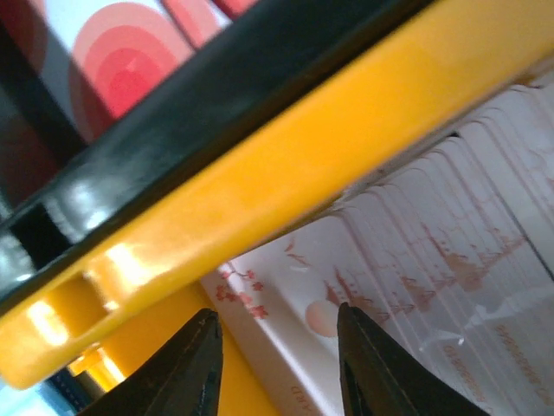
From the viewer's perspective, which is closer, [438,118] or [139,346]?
[438,118]

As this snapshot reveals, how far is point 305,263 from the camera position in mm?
97

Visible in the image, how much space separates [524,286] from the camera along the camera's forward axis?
8.8 centimetres

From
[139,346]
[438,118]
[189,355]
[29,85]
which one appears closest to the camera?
[438,118]

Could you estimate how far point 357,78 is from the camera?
1.35 inches

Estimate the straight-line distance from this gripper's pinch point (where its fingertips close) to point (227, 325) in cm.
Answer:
2.5

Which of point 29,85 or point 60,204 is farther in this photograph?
point 29,85

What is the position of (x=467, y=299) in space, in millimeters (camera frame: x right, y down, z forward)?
(51, 24, 91)

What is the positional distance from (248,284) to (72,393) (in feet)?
0.33

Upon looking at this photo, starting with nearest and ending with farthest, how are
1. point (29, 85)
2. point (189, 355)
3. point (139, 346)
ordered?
point (189, 355) → point (139, 346) → point (29, 85)

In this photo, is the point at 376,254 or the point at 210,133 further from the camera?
the point at 376,254

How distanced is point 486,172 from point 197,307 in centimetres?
9.1

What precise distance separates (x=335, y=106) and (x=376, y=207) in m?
0.06

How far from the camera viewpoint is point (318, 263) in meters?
0.10

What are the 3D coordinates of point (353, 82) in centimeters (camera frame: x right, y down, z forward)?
(0.8, -1.3, 3.4)

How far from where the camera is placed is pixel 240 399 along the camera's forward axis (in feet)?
0.35

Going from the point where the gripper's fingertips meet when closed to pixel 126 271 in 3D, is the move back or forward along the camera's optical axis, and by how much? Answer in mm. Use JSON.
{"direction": "back", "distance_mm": 54}

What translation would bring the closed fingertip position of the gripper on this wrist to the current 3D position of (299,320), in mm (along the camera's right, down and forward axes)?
(6, 0, 6)

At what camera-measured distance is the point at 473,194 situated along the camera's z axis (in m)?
0.09

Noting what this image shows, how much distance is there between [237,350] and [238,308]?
1.7 cm

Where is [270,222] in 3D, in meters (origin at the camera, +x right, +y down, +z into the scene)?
(-0.001, 0.001, 0.038)

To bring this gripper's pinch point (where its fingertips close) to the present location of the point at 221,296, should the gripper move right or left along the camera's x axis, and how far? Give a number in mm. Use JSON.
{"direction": "left", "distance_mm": 19}

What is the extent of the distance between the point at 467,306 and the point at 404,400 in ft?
0.16

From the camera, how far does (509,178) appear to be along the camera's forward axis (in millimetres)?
85

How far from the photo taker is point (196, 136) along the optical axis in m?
0.04

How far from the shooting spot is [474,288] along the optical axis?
0.295ft

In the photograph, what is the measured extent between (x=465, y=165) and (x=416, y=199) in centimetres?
1.4
